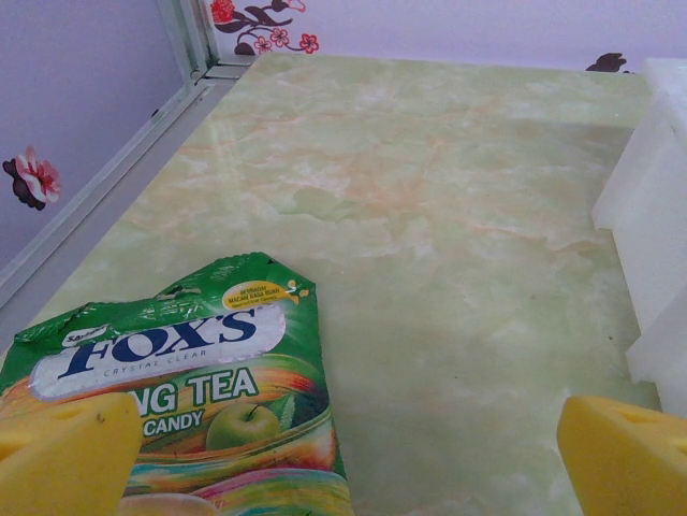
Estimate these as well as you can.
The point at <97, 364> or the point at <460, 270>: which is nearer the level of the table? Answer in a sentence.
It's the point at <460, 270>.
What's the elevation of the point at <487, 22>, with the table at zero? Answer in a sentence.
Its height is 24mm.
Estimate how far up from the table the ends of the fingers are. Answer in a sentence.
I'd estimate 77mm.
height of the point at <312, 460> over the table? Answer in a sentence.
Its height is 20mm.
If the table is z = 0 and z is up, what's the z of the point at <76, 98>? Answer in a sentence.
Its height is 17mm.
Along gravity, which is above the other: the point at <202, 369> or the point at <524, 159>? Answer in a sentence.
It's the point at <202, 369>.
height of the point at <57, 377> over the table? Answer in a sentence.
It's 24mm up.
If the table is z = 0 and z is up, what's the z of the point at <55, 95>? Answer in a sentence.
It's 28mm up.
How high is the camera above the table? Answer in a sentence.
It's 167mm up.
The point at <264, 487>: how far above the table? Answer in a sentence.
Its height is 25mm.
